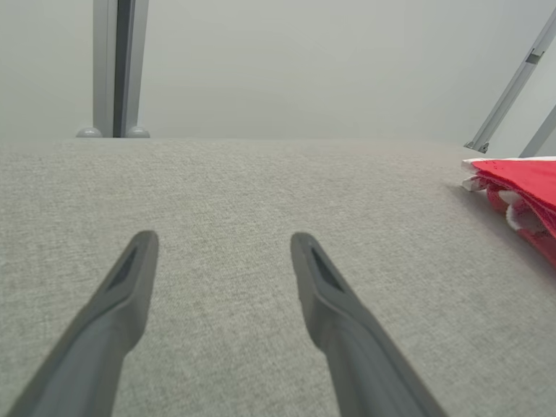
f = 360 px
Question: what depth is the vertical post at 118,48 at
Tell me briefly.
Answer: Estimated at 49.1cm.

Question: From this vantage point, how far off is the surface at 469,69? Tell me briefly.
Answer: Somewhere near 90.5cm.

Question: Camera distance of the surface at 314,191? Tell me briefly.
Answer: Around 25.2cm.

